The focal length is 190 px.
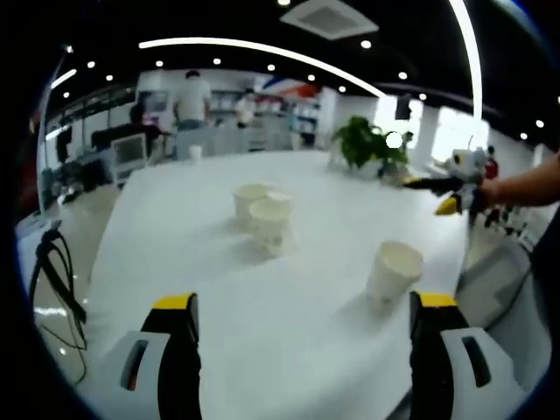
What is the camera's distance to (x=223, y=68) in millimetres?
3471

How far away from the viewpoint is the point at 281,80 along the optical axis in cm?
444.6

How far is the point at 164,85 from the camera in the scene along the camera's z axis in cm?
275.6

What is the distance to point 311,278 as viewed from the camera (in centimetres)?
28.8

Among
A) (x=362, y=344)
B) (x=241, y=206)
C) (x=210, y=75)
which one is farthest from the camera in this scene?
(x=210, y=75)

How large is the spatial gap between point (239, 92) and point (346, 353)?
17.872ft

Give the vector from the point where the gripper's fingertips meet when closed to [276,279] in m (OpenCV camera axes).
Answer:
(-0.032, 0.051, 0.155)

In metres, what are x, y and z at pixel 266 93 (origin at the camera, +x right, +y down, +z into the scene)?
(-0.901, -3.465, 4.447)

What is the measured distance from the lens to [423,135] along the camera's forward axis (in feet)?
13.223

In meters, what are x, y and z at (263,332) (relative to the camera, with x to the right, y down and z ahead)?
(-0.042, 0.147, 0.195)

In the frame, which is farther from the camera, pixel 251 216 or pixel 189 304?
pixel 251 216

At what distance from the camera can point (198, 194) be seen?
0.512 metres

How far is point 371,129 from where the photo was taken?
2.521ft

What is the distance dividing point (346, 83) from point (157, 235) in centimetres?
710.2

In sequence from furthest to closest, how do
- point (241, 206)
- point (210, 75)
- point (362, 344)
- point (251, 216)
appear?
point (210, 75) > point (241, 206) > point (251, 216) > point (362, 344)

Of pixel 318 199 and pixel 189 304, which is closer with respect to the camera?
pixel 189 304

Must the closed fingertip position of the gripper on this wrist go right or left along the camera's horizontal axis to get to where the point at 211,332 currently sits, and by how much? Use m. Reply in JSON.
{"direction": "left", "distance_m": 0.106}

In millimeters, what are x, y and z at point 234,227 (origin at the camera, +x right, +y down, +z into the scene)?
(-137, 29, 387)

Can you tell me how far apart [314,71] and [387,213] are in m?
6.188

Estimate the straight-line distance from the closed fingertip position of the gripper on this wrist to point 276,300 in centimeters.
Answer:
14.2

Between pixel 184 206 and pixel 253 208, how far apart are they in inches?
10.80

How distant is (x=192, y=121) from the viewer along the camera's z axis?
1.785 metres

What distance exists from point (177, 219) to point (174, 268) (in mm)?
171

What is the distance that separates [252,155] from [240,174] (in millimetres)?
406

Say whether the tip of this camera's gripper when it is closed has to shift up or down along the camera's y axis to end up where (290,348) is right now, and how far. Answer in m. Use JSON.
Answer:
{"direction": "down", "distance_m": 0.109}

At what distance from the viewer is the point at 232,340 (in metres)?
0.177

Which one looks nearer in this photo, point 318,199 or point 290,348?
point 290,348
